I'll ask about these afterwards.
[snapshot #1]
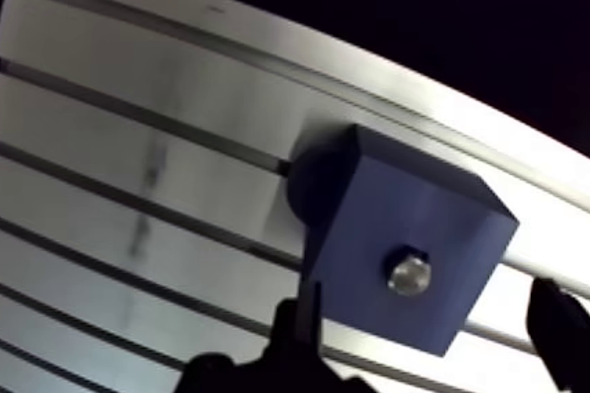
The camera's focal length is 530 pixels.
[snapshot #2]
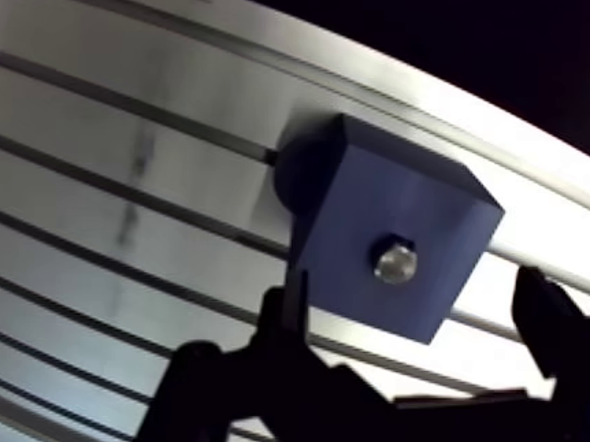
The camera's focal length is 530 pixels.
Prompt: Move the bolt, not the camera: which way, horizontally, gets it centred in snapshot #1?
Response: Left

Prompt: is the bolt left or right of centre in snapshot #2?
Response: Right

